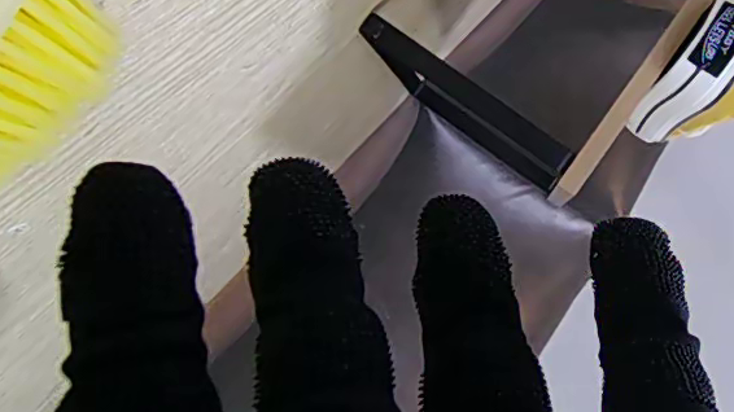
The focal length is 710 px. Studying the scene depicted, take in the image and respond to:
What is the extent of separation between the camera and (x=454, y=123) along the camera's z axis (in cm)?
61.4

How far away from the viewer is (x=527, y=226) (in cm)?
59.0

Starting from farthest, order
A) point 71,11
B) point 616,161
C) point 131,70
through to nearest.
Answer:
point 616,161 → point 131,70 → point 71,11

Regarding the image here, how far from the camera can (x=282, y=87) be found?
407 mm

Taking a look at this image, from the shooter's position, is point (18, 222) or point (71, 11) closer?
point (71, 11)

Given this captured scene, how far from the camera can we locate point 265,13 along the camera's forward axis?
1.114ft

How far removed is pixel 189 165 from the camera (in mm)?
375

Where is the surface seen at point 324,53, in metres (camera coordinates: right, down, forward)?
(-0.023, -0.091, 0.427)

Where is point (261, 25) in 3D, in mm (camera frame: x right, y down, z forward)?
(-48, -85, 343)

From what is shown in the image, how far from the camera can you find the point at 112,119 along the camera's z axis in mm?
295

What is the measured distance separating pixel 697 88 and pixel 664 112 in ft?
0.097

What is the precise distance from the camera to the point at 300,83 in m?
0.425

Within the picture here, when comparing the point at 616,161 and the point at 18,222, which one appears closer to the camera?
the point at 18,222

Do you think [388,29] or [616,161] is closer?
[388,29]

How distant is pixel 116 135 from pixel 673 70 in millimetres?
289

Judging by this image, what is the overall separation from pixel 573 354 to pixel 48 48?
0.459 metres

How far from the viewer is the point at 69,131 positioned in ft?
0.912

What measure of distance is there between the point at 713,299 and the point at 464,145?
251 millimetres

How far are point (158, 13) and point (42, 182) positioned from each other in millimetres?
75

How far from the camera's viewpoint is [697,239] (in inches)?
23.23

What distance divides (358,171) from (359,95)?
0.278ft

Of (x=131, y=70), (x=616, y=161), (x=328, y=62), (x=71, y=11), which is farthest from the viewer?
(x=616, y=161)

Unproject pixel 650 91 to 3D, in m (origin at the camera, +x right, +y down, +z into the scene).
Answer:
(0.169, -0.069, 0.401)
